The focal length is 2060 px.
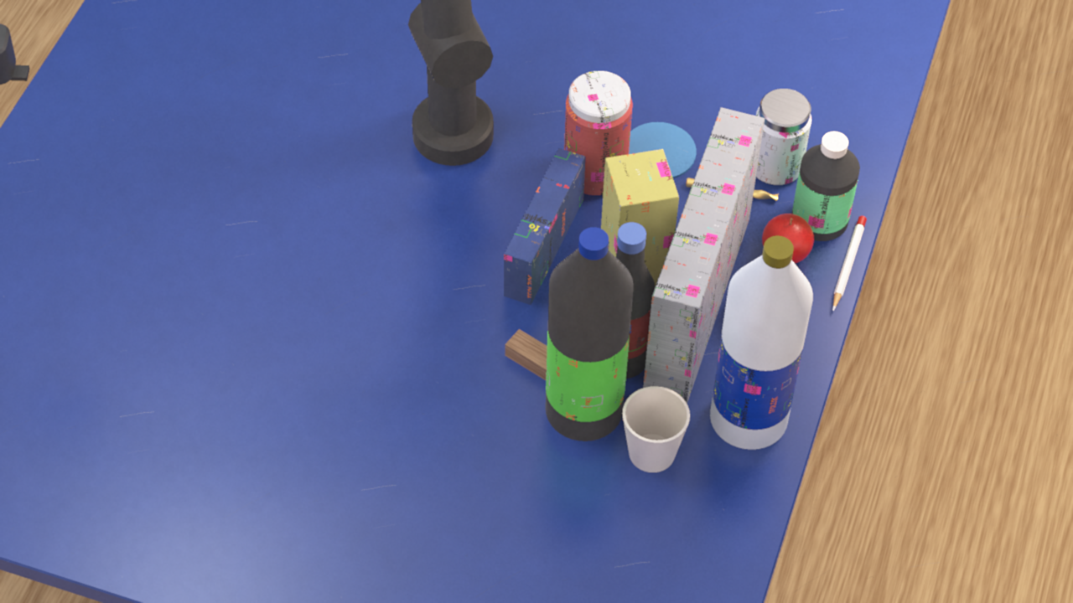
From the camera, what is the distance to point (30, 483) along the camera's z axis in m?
2.269

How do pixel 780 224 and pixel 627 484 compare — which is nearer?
pixel 627 484

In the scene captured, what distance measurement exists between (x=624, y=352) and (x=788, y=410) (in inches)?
8.19

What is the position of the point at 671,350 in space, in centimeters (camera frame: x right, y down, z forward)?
(14.8, 5.4, 227.1)

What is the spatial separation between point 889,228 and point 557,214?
114.8 cm

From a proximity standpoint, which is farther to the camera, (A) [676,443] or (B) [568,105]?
(B) [568,105]

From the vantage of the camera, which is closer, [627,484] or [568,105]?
[627,484]

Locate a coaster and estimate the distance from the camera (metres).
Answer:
(666, 140), 2.573 metres

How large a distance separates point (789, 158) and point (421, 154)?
0.453m

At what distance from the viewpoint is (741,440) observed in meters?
2.297

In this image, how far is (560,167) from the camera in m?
2.442

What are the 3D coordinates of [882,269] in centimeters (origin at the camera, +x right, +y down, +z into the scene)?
(56.3, -5.3, 336.0)

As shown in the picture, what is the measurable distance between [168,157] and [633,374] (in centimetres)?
65.2

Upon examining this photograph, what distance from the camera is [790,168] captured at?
2.509 metres

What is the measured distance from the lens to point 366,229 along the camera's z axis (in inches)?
97.91

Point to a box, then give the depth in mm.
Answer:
(544, 226), 2388 mm

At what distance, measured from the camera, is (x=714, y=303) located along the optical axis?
235.0cm

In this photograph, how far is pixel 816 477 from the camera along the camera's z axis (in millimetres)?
3122

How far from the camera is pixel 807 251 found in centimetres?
243.7
